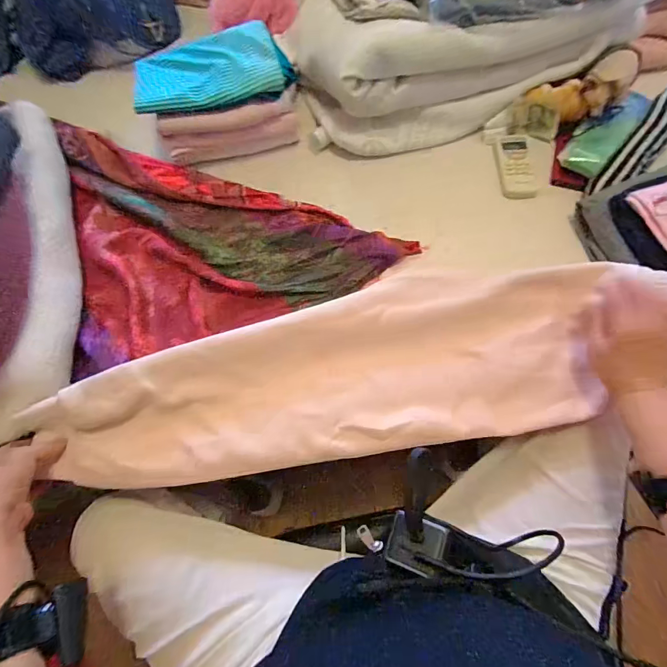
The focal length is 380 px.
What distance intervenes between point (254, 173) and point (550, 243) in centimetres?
55.5

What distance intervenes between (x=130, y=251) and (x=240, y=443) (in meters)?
0.35

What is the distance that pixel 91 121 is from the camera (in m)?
0.82

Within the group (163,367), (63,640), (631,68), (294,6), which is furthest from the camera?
(294,6)

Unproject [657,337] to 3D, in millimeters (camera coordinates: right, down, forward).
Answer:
(358, 4, 419)

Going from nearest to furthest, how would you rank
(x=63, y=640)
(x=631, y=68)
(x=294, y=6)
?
(x=63, y=640)
(x=631, y=68)
(x=294, y=6)

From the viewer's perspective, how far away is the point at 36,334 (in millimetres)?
563

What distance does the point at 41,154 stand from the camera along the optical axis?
57.7 centimetres

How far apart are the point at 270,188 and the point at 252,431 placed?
0.48m

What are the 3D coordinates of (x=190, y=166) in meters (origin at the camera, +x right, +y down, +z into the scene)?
(-0.260, -0.303, 0.689)

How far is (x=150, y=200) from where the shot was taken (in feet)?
2.17

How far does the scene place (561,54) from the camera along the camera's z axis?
1.990ft

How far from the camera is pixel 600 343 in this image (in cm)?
44.5

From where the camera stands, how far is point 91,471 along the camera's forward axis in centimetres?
47.7

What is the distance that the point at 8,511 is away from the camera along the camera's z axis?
391 millimetres

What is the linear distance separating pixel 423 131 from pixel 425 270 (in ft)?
0.91

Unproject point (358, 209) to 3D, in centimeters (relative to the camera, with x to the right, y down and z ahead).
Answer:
(5.1, -25.3, 77.5)

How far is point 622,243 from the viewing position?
550mm

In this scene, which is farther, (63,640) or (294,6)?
(294,6)

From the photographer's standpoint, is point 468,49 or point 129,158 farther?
point 129,158

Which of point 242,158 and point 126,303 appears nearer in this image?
point 126,303

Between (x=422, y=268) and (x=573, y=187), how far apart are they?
0.30 metres

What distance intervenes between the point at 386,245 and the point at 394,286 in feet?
0.24
